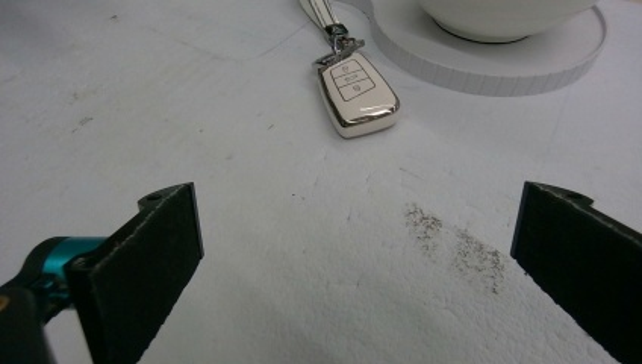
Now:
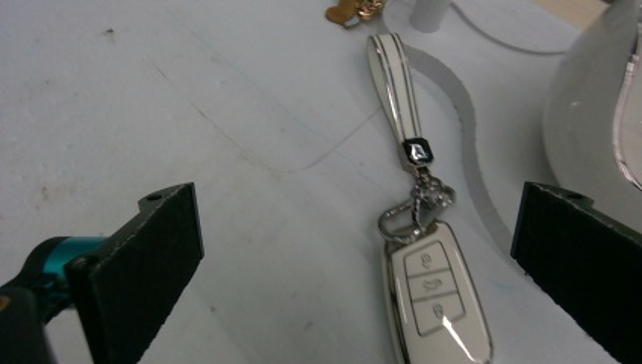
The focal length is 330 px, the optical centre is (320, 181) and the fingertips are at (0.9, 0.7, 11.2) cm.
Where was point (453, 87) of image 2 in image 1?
out of view
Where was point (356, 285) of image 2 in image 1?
[303, 102]
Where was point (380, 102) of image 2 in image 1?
[309, 17]
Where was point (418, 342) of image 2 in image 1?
[345, 104]
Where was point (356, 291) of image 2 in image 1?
[303, 105]
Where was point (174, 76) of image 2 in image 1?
[162, 29]
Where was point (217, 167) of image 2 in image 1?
[197, 65]
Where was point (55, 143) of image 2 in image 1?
[80, 72]
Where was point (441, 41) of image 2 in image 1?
out of view
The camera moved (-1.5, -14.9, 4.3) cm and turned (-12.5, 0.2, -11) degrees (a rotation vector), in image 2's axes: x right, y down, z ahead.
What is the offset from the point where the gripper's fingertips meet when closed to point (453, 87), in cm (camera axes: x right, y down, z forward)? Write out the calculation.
Match in image 1: out of view, so can't triangulate
Depth by eye ≈ 20.3 cm
Right of the camera = (x − centre x) × depth ÷ focal length = (453 − 320) × 20.3 ÷ 330 = 8.2 cm
Down from the camera = (y − centre y) × depth ÷ focal length = (87 − 181) × 20.3 ÷ 330 = -5.8 cm
Offset = (right, down, depth) − fingertips = (8.2, -5.8, 20.3) − (0.9, 0.7, 11.2) = (7.3, -6.5, 9.1) cm
Is that point where the fingertips would close? no
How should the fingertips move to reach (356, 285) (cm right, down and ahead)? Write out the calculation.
Match in image 1: (303, 102)
Lens distortion: small
Corrected for the turn = (303, 102) rotated by (12.5, -0.2, 11) degrees = (324, 19)
Parallax in y = 19 − 285 = -266 px
Pixels from centre = 19 − 181 = -162 px
Depth = (focal length × move down − pixels from centre × move ahead) ÷ parallax = (330 × (-14.9) − (-162) × 4.3) ÷ (-266) = (-4917 − (-696.6)) ÷ (-266) = -4220.4 ÷ (-266) = 15.9 cm
Right of the camera = (x − centre x) × depth ÷ focal length = (356 − 320) × 15.9 ÷ 330 = 1.7 cm
Down from the camera = (y − centre y) × depth ÷ focal length = (285 − 181) × 15.9 ÷ 330 = 5.0 cm
Offset = (right, down, depth) − fingertips = (1.7, 5.0, 15.9) − (0.9, 0.7, 11.2) = (0.8, 4.3, 4.7) cm
Is that point where the fingertips would close? no
